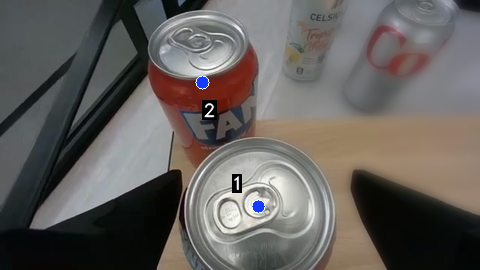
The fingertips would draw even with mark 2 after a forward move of 2.8 cm.
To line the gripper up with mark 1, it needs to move 0.4 cm left.
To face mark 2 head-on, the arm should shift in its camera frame up.
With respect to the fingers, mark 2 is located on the left.
